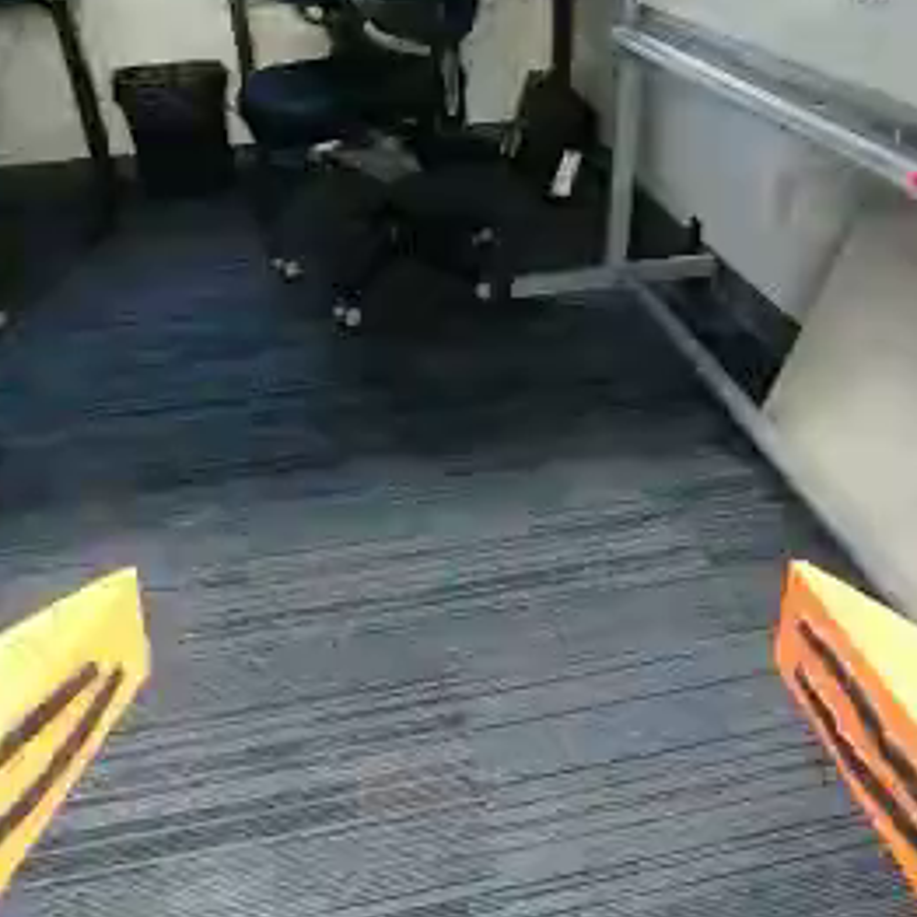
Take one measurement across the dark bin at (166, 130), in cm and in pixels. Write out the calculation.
Real size: about 29.9 cm
Edge pixels: (134, 133), (225, 126)
Apparent size = sqrt((225 - 134)^2 + (133 - 126)^2) = 91 px
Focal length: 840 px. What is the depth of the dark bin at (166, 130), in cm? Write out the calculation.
Depth = focal length * real size / apparent size = 840 * 29.9 / 91 = 276.0 cm
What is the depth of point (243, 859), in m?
0.991
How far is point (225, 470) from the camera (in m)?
1.605
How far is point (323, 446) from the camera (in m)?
1.661
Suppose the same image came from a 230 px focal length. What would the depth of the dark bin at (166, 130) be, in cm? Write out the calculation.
Depth = focal length * real size / apparent size = 230 * 29.9 / 91 = 75.6 cm
